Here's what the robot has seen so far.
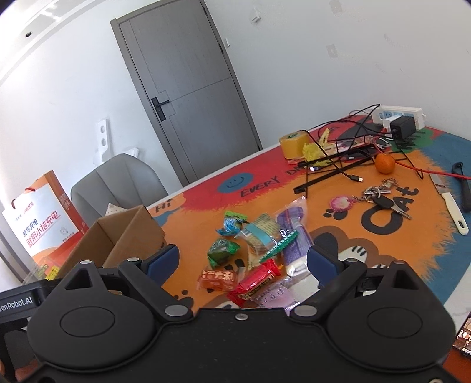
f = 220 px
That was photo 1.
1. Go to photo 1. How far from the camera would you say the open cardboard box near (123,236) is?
The depth is 303 mm.
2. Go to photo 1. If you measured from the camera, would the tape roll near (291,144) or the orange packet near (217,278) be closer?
The orange packet is closer.
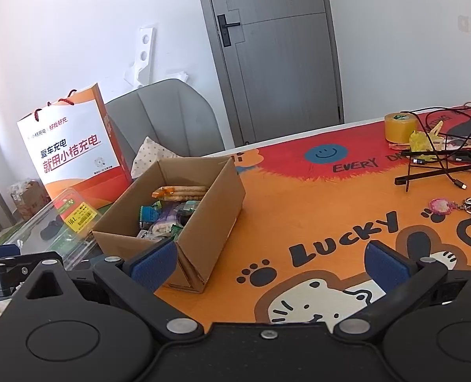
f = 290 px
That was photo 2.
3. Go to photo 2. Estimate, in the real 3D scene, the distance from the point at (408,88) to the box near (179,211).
It's about 1177 mm.
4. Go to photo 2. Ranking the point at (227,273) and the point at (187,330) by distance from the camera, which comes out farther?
The point at (227,273) sits farther back.
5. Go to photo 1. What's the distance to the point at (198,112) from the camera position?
Estimated at 1899 mm.
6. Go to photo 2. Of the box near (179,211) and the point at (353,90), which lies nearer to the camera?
Going with the box near (179,211).
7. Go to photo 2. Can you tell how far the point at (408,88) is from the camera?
That's 1096 mm.
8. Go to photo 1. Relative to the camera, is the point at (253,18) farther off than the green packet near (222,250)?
Yes.
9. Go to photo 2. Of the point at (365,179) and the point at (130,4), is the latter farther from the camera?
Yes.
